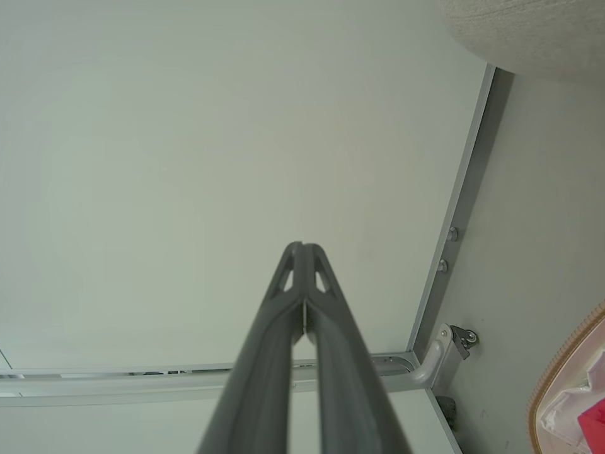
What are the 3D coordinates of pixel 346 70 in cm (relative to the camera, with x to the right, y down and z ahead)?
(7.9, -28.2, 55.8)

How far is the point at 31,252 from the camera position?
2.118 ft

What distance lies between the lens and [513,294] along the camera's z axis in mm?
621

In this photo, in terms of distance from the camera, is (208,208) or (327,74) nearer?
(327,74)

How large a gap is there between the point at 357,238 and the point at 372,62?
0.36 m

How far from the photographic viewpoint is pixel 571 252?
499 mm

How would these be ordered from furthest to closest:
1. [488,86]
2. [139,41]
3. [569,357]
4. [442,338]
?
[442,338] > [488,86] > [139,41] > [569,357]

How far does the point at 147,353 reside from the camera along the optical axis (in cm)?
82.4

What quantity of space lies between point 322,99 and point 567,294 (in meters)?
0.53

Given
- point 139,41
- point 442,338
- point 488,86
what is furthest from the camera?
point 442,338

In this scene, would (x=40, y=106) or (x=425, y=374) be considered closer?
(x=40, y=106)

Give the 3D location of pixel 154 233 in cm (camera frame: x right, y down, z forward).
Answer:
(-32.2, 1.5, 66.3)

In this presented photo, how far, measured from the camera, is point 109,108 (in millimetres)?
539

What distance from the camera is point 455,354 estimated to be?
0.80m

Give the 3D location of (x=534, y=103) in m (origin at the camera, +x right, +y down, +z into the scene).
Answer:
(0.425, -0.226, 0.564)

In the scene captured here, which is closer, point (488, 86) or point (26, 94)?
point (26, 94)

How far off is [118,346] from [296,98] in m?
0.77

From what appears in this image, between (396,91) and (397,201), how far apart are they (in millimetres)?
229

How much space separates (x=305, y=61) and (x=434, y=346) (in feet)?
2.29

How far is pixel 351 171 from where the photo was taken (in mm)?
649

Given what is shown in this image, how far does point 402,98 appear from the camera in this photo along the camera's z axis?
1.934 feet

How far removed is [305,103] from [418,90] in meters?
0.21

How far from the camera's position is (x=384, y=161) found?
64.7cm
